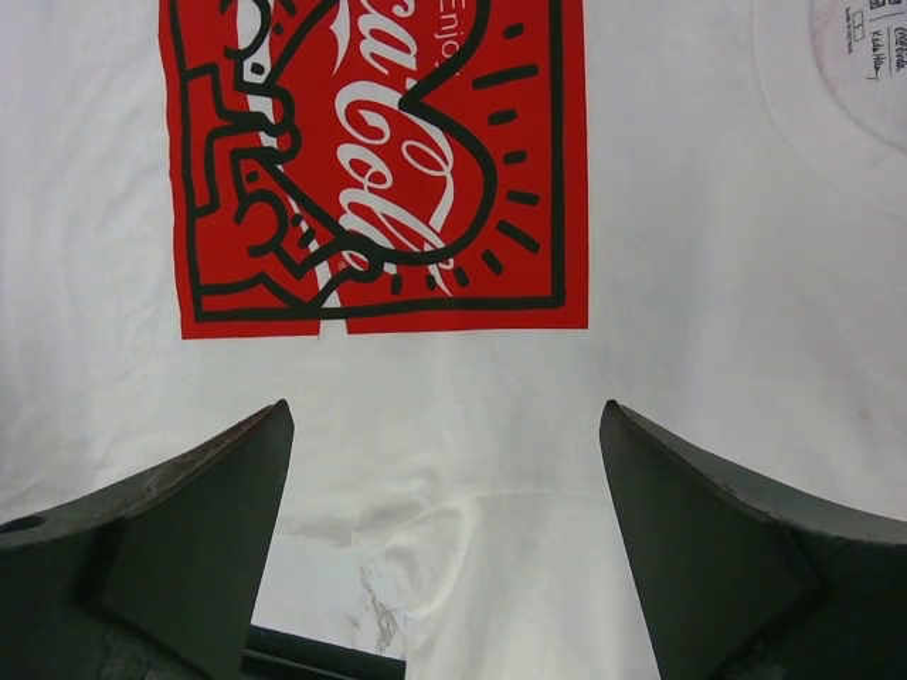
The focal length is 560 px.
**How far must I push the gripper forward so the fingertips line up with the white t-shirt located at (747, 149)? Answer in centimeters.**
Estimated 14.2 cm.

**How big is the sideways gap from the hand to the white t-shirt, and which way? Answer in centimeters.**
Probably 13.5 cm to the right.

